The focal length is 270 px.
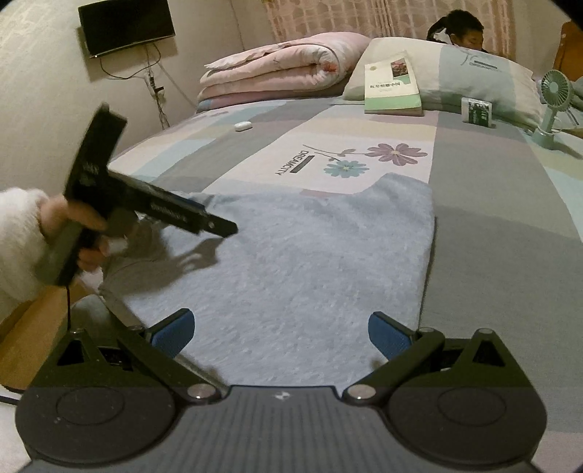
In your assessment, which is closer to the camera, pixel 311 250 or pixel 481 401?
pixel 481 401

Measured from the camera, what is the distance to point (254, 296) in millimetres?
228

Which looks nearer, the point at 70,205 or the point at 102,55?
the point at 70,205

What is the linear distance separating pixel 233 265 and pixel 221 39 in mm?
2666

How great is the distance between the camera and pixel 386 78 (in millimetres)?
667

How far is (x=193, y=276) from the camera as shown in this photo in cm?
25.0

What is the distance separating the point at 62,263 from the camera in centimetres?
20.9

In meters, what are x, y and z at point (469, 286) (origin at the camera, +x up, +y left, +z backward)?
(-0.033, -0.165, -0.199)

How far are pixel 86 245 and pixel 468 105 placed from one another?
0.804 metres

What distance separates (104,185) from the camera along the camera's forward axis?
194mm

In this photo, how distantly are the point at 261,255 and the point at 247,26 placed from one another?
3.004 metres

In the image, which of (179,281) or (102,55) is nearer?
(179,281)

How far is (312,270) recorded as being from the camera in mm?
241

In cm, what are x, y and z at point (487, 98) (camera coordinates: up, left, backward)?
(42.4, -56.8, -50.3)

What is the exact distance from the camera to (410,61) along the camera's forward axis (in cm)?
62.3

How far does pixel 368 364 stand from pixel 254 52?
130.9 centimetres

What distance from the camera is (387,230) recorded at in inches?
9.93
